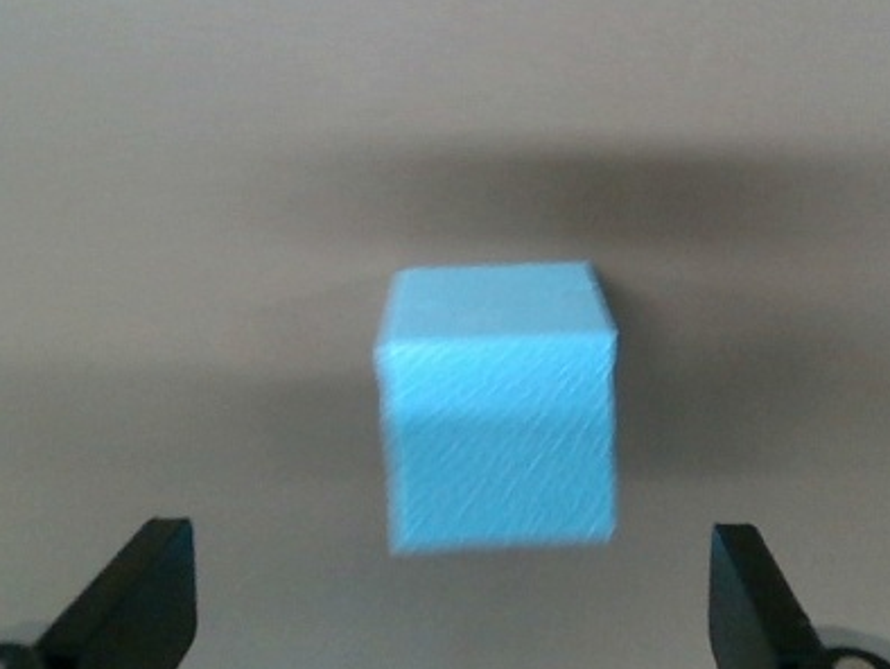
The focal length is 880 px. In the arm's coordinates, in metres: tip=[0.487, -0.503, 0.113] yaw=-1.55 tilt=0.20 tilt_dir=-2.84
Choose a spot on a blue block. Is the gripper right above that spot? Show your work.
Blue block: pixel (491, 355)
Going straight down, the gripper lands at: (455, 398)
Gap right in the image ≈ 0.009 m
Gap up in the image ≈ 0.010 m
Image right, in the arm's axes = (cos(yaw), sin(yaw)) = (cos(-1.55), sin(-1.55)) = (0.021, -1.000)
Image up, in the arm's axes = (-sin(yaw), cos(yaw)) = (1.000, 0.021)
Move = gap right × image right + gap up × image up = 0.009 × (0.021, -1.000) + 0.010 × (1.000, 0.021) = (0.010, -0.009) m
Target = tip + move = (0.487, -0.503) + (0.010, -0.009) = (0.497, -0.512) m
Distance to move = √(0.010² + (-0.009)²) = 0.013 m
Lined up (within 0.02 m)? 0.013 < 0.02, so yes
